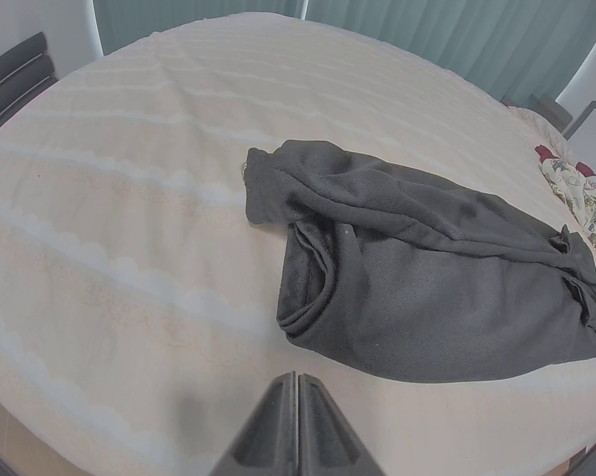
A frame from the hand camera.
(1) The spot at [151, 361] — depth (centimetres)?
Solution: The camera is 8.9 centimetres from the spot at [151, 361].
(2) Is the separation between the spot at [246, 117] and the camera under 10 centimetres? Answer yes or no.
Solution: No.
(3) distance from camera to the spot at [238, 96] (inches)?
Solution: 9.7 inches, roughly.
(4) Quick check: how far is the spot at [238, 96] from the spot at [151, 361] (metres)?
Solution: Roughly 0.279 metres.
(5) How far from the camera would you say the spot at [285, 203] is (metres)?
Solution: It's about 0.127 metres away.
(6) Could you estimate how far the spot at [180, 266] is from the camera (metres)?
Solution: Approximately 0.120 metres.
